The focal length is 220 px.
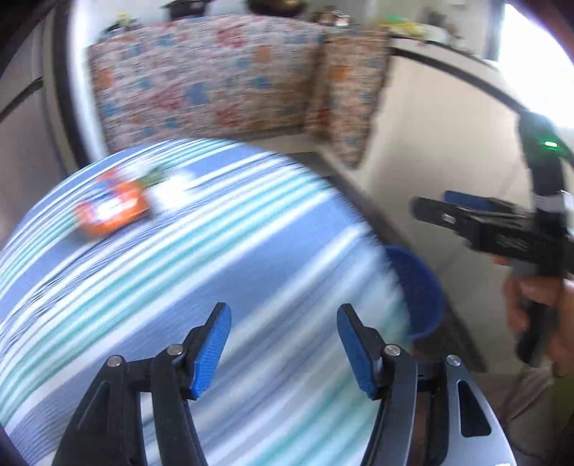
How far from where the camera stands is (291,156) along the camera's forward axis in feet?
3.55

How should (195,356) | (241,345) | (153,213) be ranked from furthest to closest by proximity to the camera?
(153,213) > (241,345) > (195,356)

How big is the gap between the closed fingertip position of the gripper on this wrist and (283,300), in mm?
57

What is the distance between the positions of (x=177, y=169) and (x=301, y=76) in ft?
2.57

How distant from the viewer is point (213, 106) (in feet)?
2.33

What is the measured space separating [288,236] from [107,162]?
0.41 metres

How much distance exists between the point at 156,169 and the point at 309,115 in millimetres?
856

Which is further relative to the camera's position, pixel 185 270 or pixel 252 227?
pixel 252 227

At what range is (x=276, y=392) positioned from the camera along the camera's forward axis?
13.5cm

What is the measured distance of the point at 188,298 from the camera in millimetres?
175

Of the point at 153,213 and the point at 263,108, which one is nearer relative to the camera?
the point at 153,213

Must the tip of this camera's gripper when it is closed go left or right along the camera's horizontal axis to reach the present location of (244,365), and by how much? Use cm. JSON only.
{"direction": "left", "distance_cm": 2.8}

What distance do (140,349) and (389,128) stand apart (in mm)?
882

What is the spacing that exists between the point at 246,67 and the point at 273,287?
0.86m

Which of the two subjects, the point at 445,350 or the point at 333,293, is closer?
the point at 333,293

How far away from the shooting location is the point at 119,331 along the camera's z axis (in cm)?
14.3

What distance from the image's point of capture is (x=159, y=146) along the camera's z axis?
14.17 inches

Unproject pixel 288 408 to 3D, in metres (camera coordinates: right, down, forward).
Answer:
(0.005, 0.117, 0.128)

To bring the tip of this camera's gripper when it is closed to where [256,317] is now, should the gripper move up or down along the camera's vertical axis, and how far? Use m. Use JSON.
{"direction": "down", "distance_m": 0.023}

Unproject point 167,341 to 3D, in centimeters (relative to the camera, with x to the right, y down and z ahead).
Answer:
(-9.3, 7.7, 14.8)

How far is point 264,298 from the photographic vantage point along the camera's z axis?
18.5 cm

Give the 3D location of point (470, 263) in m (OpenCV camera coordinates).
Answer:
(0.579, 0.052, 0.490)

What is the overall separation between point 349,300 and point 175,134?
89.2 centimetres

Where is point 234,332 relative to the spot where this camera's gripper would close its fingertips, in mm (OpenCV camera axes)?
(-38, 33, 32)

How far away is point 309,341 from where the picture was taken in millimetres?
164

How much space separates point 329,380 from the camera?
14.4 cm

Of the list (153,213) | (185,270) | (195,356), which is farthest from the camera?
(153,213)
